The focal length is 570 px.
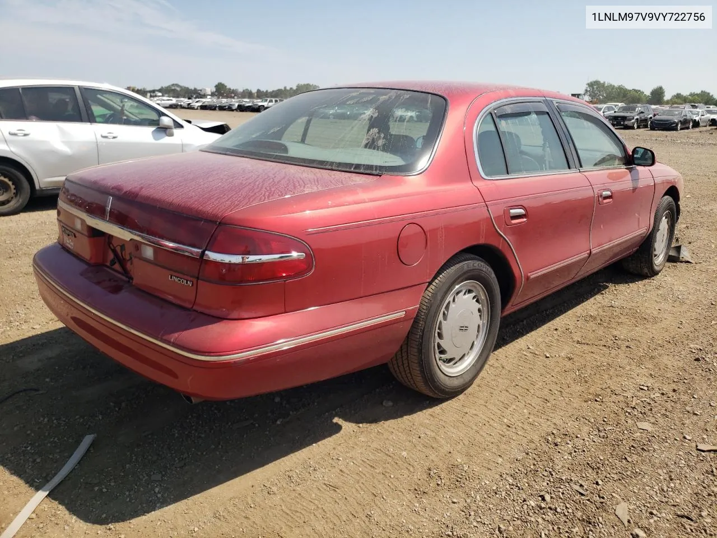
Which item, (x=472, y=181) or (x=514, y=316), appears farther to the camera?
(x=514, y=316)

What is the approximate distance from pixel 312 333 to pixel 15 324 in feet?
8.61

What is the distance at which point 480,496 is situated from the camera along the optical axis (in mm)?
2352

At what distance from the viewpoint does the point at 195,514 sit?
223 centimetres

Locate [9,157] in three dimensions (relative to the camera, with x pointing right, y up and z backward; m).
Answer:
(-4.03, 1.29, -6.53)

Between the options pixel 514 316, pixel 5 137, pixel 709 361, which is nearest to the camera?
pixel 709 361

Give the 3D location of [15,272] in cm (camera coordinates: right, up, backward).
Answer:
(-288, -3, -475)

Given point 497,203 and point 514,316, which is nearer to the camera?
point 497,203

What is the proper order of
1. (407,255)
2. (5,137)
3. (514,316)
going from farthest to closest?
(5,137) → (514,316) → (407,255)

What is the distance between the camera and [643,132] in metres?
31.0

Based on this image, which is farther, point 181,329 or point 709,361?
point 709,361

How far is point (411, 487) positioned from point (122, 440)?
4.45 feet

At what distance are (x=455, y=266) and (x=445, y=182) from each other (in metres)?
0.41

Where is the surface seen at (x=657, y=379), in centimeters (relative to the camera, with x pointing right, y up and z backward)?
(177, -65, -335)

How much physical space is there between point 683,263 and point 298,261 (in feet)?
16.3

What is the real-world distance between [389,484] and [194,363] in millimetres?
990

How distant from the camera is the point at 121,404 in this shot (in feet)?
9.52

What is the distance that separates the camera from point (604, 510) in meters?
2.28

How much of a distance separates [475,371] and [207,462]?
1.50m

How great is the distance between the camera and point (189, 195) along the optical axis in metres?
2.30

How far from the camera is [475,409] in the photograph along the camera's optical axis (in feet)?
9.89

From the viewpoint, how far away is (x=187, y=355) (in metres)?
2.09

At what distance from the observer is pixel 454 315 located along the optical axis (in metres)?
2.93
